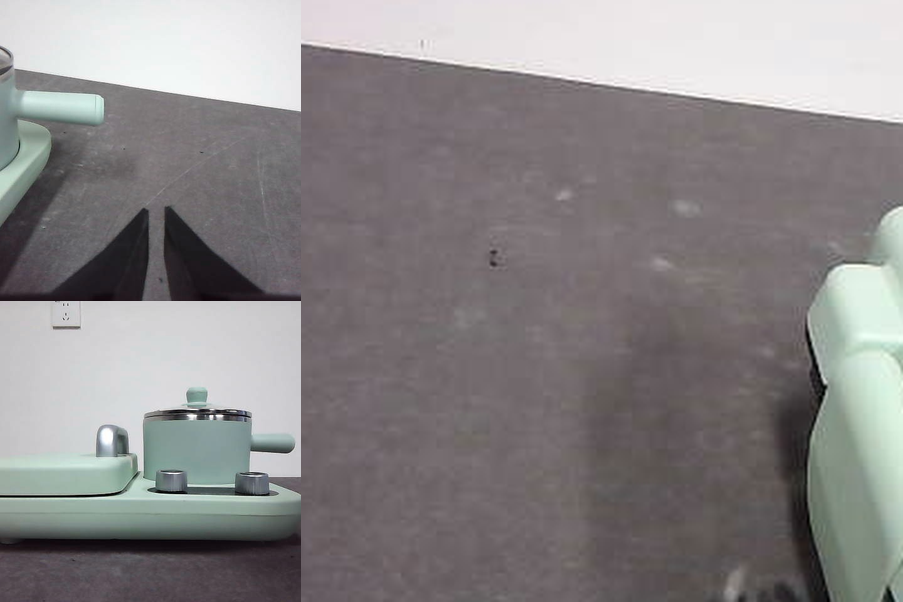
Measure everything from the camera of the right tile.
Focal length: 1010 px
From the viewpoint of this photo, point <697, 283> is 456 mm away.
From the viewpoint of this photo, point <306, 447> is 331 mm away.
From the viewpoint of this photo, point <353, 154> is 541 mm away.
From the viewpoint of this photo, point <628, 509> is 316 mm away.
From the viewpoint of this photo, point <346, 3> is 687 mm away.
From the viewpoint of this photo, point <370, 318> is 403 mm away.
